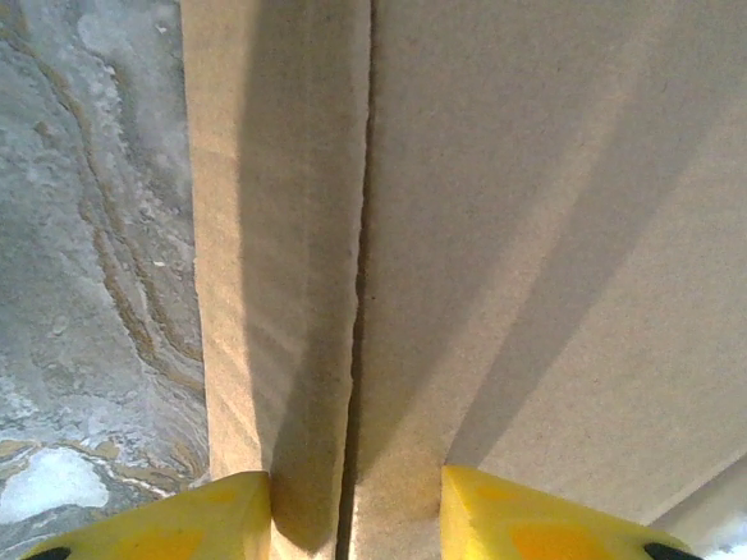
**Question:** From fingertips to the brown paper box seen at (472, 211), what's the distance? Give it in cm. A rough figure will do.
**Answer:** ~6 cm.

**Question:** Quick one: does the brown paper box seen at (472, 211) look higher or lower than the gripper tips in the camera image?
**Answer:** Higher.

